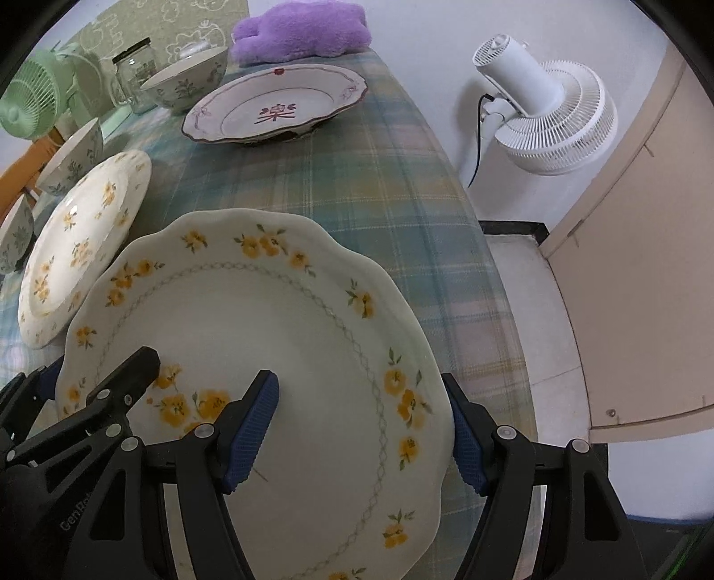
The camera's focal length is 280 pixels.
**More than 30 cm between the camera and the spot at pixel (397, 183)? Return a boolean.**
false

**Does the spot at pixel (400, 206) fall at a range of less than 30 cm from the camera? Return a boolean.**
true

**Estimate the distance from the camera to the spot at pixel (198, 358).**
That's 12.2 cm.

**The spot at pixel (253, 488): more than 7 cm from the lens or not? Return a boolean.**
true

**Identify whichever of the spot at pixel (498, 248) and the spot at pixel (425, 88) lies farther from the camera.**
Looks like the spot at pixel (498, 248).

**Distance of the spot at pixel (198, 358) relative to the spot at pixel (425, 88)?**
They're about 64.1 cm apart.

